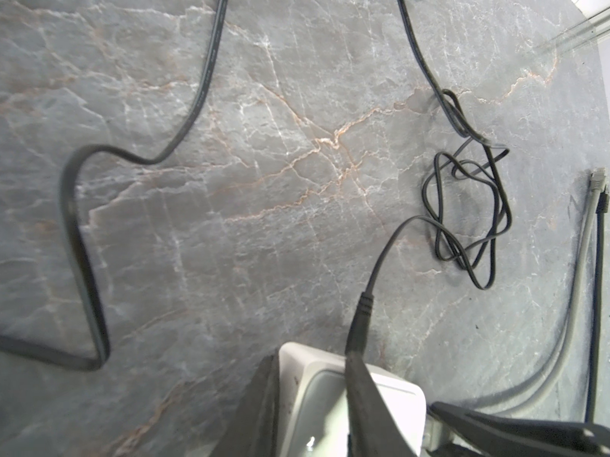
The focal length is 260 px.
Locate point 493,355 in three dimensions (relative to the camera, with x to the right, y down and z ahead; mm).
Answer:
(137, 86, 188)

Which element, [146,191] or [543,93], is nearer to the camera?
[146,191]

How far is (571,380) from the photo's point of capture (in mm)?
252

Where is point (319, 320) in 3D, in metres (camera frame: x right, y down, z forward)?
(0.007, 0.040, 0.120)

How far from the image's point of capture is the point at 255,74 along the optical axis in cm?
11.5

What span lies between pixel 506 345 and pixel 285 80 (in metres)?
0.235

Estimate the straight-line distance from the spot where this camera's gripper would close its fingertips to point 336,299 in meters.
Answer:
0.039

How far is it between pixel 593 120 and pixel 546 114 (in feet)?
0.596

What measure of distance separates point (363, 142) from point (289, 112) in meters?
0.046

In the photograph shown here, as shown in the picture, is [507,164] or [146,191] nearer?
[146,191]

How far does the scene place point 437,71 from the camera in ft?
0.605

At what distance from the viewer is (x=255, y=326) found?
4.13 inches

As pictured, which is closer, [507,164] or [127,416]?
[127,416]

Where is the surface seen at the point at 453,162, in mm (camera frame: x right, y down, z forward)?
(103, -44, 179)

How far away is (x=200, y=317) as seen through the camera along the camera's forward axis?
0.096m

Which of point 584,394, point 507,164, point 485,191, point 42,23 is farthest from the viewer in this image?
point 584,394

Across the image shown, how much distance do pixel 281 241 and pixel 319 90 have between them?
7.6 cm

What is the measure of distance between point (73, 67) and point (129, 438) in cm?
11.3

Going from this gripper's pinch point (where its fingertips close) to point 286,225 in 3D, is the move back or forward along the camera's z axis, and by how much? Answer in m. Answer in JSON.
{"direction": "forward", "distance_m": 0.021}

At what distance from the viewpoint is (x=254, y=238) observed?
10.8cm

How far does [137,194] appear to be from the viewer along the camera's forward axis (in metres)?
0.089

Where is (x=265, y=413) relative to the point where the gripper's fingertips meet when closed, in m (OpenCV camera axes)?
(-0.010, -0.005, -0.028)

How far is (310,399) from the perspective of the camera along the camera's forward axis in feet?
0.280

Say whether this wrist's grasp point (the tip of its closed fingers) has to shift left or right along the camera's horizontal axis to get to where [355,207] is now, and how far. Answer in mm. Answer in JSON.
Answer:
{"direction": "right", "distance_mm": 27}

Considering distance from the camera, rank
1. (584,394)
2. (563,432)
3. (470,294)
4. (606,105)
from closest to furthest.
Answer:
(563,432)
(470,294)
(584,394)
(606,105)

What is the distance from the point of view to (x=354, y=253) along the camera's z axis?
0.133 metres

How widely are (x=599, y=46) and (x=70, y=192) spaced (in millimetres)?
805
